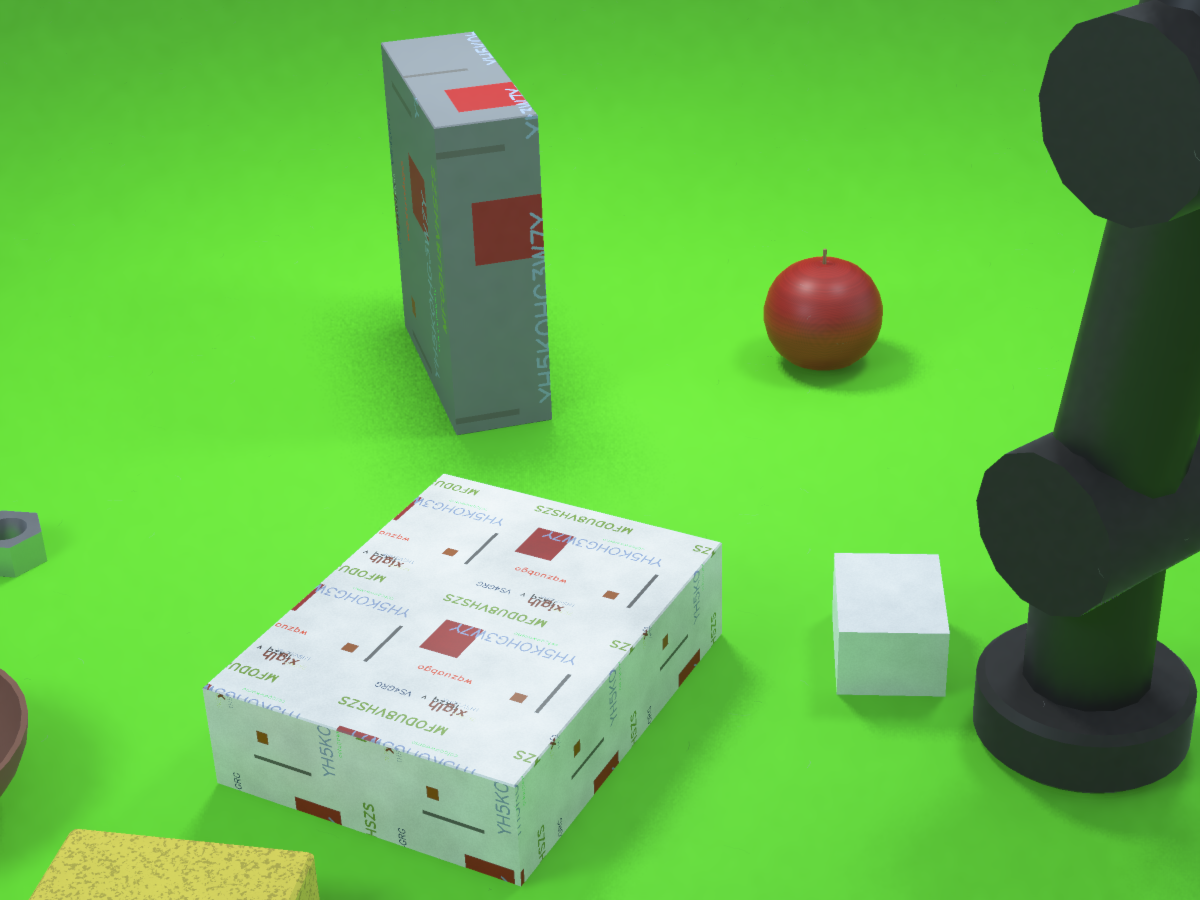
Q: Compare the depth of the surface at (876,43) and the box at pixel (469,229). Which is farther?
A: the surface at (876,43)
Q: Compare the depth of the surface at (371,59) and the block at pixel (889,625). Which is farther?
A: the surface at (371,59)
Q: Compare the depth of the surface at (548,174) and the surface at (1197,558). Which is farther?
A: the surface at (548,174)
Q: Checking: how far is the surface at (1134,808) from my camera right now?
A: ~0.948 metres
